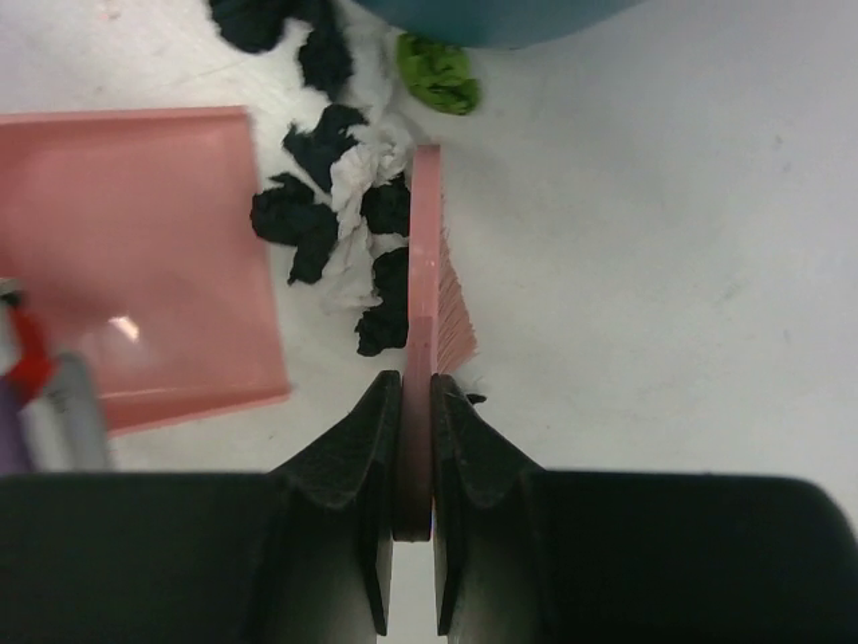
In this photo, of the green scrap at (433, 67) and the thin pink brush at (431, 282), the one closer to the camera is the thin pink brush.
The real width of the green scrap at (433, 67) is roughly 2.7 cm.
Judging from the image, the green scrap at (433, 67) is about 4.1 cm long.
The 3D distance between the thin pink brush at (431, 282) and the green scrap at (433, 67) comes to 13.7 cm.
